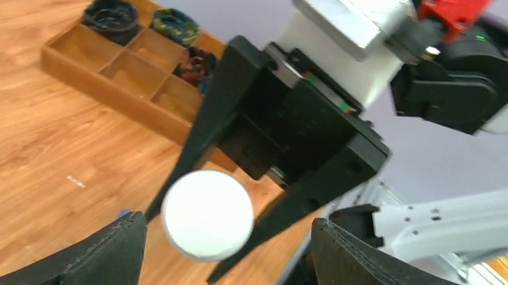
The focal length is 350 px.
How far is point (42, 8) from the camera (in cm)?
61.8
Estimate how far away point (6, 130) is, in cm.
46.5
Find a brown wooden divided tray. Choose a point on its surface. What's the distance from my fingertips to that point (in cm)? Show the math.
Where the fingertips would meet: pixel (225, 223), depth ~ 14.9 cm
Brown wooden divided tray: pixel (131, 79), depth ~ 60.3 cm
Ahead = object depth - fingertip depth = 60.3 - 14.9 = 45.4 cm
Right of the fingertips ~ -16.6 cm
Down from the fingertips ~ -19.4 cm
Straight-line distance = sqrt(ahead**2 + right**2 + down**2) = sqrt(45.4**2 + (-16.6)**2 + (-19.4)**2) = 52.1 cm
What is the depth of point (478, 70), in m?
0.219
